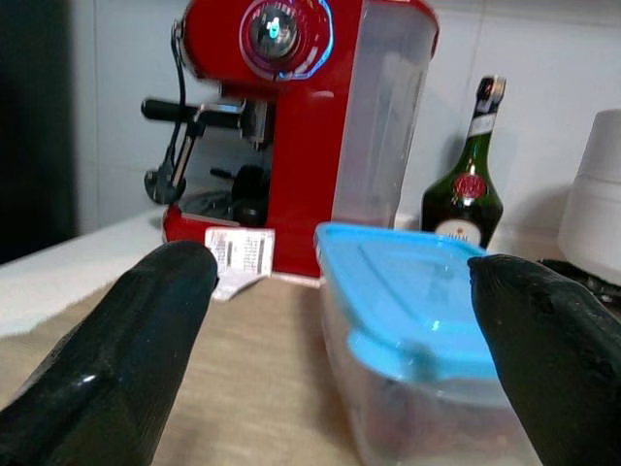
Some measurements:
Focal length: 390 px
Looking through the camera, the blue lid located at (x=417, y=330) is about 0.152 meters away.
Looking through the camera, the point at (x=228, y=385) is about 0.220 meters away.
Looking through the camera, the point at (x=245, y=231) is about 0.398 meters away.
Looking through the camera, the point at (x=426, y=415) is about 0.163 meters away.
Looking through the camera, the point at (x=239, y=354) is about 0.251 meters away.
